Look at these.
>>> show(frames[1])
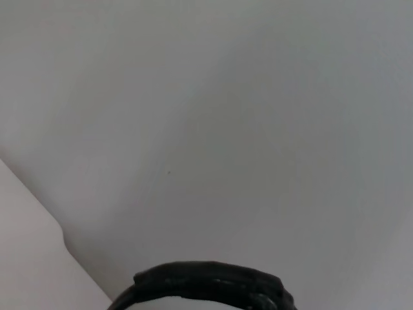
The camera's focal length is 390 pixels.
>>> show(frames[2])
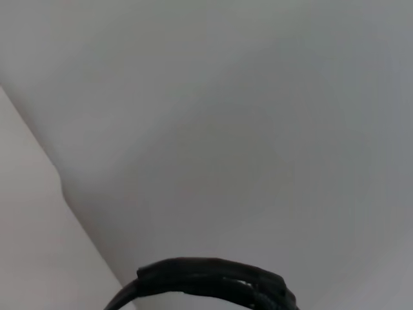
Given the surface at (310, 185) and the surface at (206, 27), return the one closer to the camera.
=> surface at (310, 185)
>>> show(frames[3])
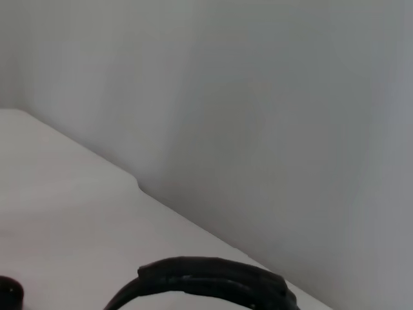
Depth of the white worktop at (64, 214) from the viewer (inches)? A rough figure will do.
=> 19
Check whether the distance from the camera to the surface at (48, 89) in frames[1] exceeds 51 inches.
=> No
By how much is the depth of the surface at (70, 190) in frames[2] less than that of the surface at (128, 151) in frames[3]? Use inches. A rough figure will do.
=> 5
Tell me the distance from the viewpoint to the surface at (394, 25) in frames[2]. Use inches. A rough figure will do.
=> 17
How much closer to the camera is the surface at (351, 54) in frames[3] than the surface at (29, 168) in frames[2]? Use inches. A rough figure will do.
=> 3
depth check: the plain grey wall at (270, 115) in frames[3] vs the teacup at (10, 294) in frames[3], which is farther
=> plain grey wall
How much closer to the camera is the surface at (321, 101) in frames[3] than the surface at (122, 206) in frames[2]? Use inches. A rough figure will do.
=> 3
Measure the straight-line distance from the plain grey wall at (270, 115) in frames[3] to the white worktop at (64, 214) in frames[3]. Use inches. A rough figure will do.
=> 11
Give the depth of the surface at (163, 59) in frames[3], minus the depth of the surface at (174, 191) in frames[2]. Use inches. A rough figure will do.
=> 4
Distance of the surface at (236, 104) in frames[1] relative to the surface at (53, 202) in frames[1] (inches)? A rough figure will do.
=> 12
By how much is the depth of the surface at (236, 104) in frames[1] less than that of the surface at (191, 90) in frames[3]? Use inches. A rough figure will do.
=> 3
